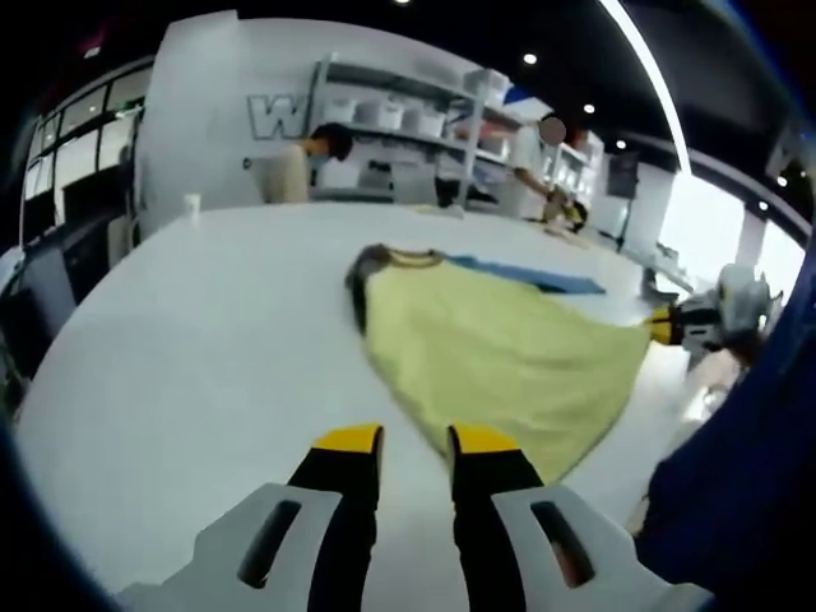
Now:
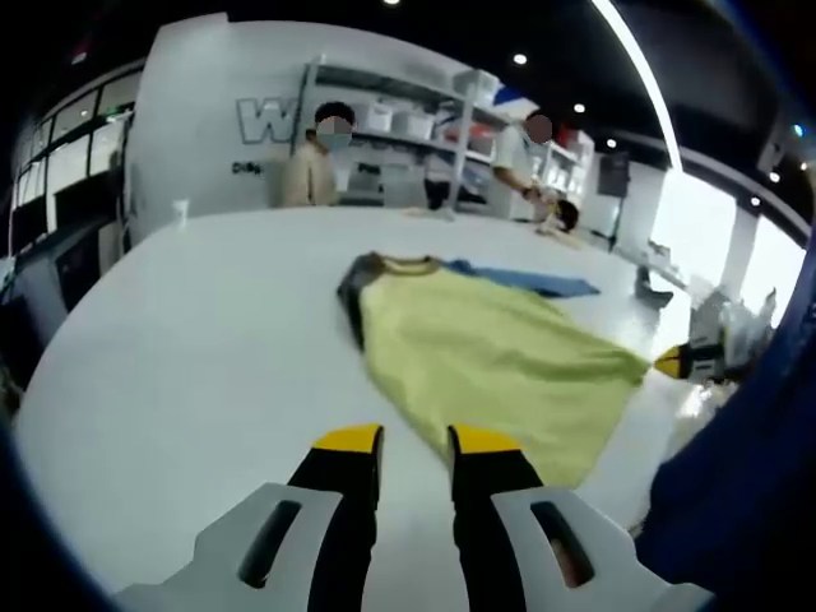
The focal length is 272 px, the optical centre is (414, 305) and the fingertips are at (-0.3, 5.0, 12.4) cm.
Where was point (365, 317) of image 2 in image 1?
[369, 306]
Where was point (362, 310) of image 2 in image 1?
[367, 299]
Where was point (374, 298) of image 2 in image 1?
[378, 289]
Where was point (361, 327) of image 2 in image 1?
[364, 315]
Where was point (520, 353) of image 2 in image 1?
[522, 346]
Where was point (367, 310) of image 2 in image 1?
[371, 300]
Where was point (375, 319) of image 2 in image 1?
[378, 308]
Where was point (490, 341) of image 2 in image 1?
[491, 333]
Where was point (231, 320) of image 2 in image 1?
[241, 309]
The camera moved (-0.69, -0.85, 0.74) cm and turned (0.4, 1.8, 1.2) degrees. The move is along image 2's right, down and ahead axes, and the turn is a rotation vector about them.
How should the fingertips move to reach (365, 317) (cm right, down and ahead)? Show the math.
Same point in image 1: (369, 306)
Lens distortion: small
Corrected for the turn = (369, 306) rotated by (-0.4, -1.8, -1.2) degrees = (360, 309)
Shift in y = 309 - 317 = -8 px, too small to triangulate
Estimated depth ≈ 30.2 cm
Right of the camera = (x - centre x) · depth / focal length = (365 - 414) · 30.2 / 272 = -5.4 cm
Down from the camera = (y - centre y) · depth / focal length = (317 - 305) · 30.2 / 272 = 1.3 cm
Offset = (right, down, depth) - fingertips = (-5.4, 1.3, 30.2) - (-0.3, 5.0, 12.4) = (-5.1, -3.7, 17.8) cm
Between the fingers? no
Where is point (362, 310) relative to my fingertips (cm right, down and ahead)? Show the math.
Same point in image 1: (367, 299)
Lens distortion: small
Corrected for the turn = (367, 299) rotated by (-0.4, -1.8, -1.2) degrees = (358, 302)
Shift in y = 302 - 310 = -8 px, too small to triangulate
Estimated depth ≈ 31.2 cm
Right of the camera = (x - centre x) · depth / focal length = (362 - 414) · 31.2 / 272 = -6.0 cm
Down from the camera = (y - centre y) · depth / focal length = (310 - 305) · 31.2 / 272 = 0.6 cm
Offset = (right, down, depth) - fingertips = (-6.0, 0.6, 31.2) - (-0.3, 5.0, 12.4) = (-5.7, -4.4, 18.8) cm
Between the fingers? no
